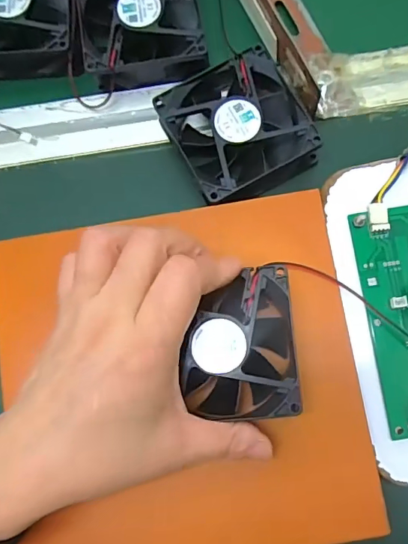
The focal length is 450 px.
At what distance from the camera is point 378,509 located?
8.87 inches

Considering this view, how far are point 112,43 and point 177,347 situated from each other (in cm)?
21.5

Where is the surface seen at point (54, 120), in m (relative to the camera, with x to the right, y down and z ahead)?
(-0.099, -0.101, 0.328)

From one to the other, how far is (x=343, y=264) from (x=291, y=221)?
4.1cm

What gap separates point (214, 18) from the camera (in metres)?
0.341

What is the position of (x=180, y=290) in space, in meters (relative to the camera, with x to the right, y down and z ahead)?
(-0.010, 0.009, 0.202)

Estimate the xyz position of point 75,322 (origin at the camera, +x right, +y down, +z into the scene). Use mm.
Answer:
(-58, 24, 214)

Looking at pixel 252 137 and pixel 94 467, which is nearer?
pixel 94 467

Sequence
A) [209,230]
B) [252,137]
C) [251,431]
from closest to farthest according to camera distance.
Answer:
[251,431] → [209,230] → [252,137]

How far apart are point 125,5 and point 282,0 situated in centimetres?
10.9

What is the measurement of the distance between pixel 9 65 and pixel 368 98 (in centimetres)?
24.7

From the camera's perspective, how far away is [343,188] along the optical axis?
276 mm

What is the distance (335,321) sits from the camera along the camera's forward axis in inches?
10.05

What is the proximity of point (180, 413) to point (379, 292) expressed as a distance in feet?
0.447

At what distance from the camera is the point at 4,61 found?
338 mm

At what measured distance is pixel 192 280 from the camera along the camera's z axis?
8.05 inches

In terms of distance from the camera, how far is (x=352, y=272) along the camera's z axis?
263mm

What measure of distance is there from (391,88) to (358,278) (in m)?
0.142

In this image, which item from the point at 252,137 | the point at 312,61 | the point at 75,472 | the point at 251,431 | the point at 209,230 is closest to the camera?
the point at 75,472

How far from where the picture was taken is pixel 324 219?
27.3cm

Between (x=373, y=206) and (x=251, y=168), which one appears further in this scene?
(x=251, y=168)

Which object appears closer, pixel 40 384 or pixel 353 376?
pixel 40 384

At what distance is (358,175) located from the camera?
0.910ft
